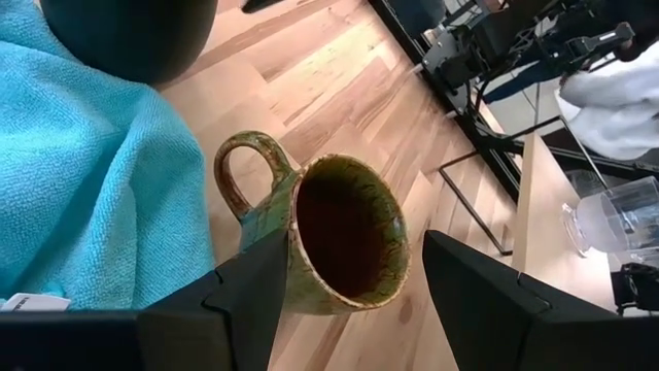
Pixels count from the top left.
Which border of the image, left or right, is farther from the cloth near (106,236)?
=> right
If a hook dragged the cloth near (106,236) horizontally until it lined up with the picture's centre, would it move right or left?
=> right
